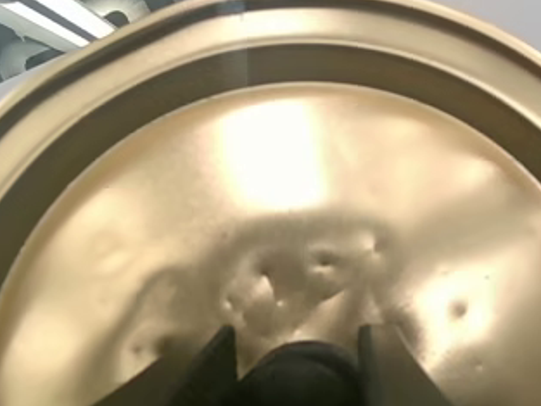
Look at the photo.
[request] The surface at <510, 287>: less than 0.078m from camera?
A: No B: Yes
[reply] A
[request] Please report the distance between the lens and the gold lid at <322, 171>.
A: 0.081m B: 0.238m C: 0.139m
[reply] C
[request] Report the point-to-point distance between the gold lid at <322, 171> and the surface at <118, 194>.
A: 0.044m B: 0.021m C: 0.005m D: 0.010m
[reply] A
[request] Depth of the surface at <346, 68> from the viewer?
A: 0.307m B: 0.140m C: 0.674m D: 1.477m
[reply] B
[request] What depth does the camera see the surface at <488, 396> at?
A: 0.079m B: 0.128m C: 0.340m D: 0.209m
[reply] B
